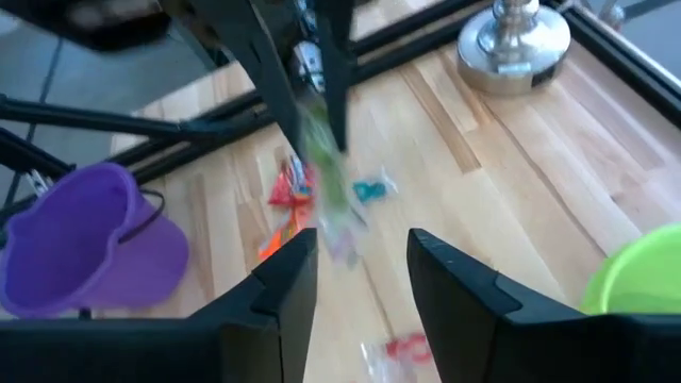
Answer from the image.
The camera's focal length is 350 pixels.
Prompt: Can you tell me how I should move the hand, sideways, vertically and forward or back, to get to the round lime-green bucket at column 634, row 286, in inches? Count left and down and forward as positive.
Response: -9.1, 4.6, 5.4

